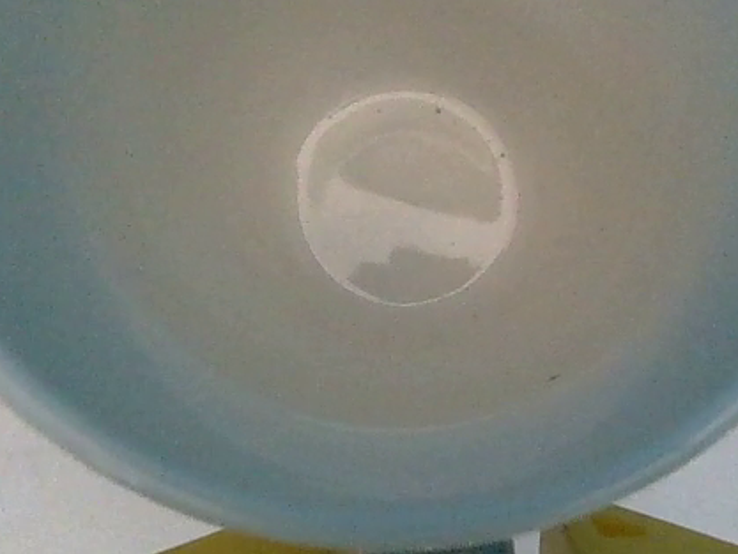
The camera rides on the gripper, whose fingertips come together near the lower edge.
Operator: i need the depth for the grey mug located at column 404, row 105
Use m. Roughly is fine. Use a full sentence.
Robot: By my estimate, the grey mug located at column 404, row 105 is 0.14 m from the camera.
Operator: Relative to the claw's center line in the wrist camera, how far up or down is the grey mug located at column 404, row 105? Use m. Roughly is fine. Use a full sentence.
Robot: To line the gripper up with the grey mug located at column 404, row 105 in its own frame, it must move 0.04 m up.
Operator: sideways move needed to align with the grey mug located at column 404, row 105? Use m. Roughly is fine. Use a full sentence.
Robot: Compared with the fingertips, the grey mug located at column 404, row 105 sits off to the side by 0.01 m to the left.
